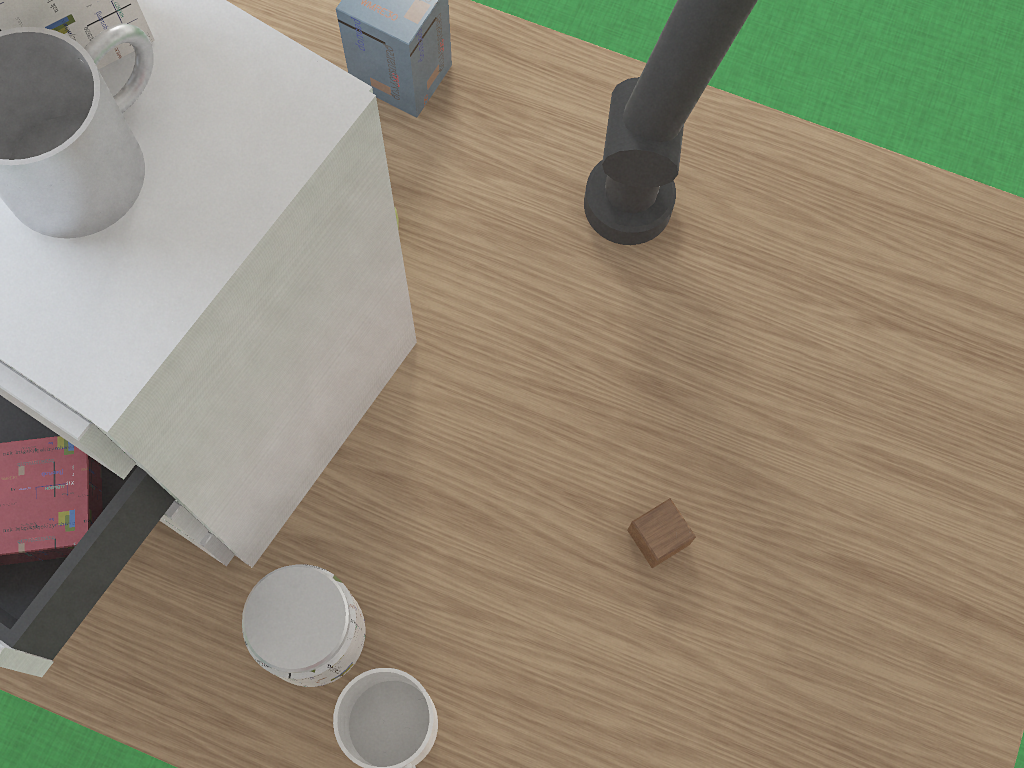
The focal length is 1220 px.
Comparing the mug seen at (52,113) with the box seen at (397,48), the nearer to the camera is the mug.
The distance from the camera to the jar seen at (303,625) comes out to 36.5 inches.
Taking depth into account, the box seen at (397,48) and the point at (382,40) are 0.6 inches apart.
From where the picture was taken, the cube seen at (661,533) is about 40.1 inches away.
